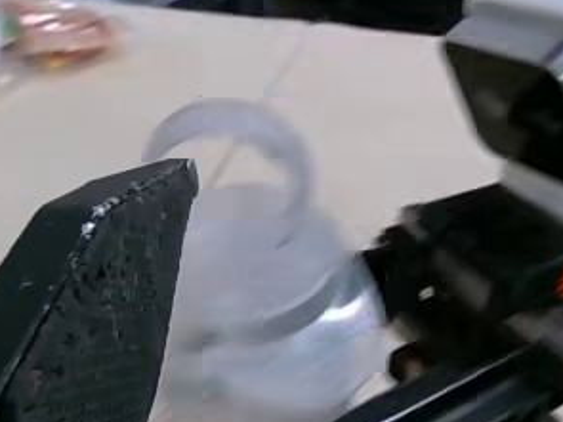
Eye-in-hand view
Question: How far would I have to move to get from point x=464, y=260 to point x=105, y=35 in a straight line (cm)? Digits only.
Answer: 53.4

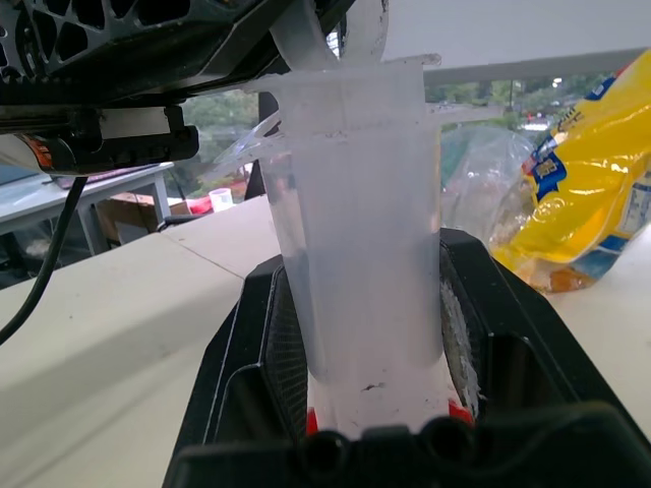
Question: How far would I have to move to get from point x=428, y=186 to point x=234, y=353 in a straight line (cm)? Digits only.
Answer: 4.5

